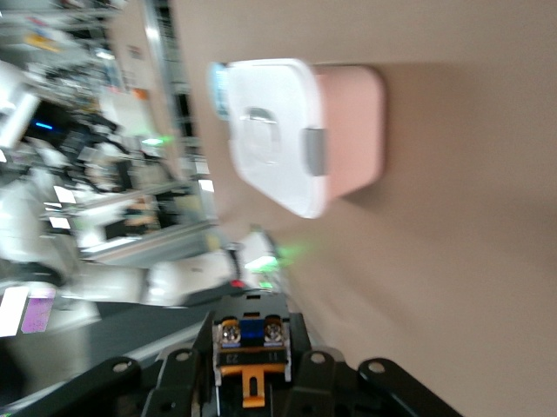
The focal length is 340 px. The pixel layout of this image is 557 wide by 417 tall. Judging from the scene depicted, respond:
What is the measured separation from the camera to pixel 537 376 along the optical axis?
1.393 feet

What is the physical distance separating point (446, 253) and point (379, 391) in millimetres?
453

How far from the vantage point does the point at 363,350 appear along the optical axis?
0.788 m

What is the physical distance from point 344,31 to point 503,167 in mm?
333

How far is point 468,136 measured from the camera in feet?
1.366

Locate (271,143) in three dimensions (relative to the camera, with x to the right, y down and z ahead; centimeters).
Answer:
(-1.5, -11.0, 56.1)

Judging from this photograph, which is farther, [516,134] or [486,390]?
[486,390]

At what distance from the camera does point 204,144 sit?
60.08 inches

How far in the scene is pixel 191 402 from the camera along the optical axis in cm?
9.0

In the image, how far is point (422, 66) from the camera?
445 millimetres

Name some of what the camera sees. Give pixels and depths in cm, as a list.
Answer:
- orange switch (250, 348): 12.3 cm

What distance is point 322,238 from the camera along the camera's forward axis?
0.814 metres

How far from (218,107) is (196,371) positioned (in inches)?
46.09

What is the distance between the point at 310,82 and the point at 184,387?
1.315 ft

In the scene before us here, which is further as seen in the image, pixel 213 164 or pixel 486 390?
pixel 213 164

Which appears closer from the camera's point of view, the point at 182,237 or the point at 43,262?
the point at 43,262

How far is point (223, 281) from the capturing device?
1063 millimetres

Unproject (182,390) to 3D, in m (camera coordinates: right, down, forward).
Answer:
(-0.028, 0.051, 0.094)
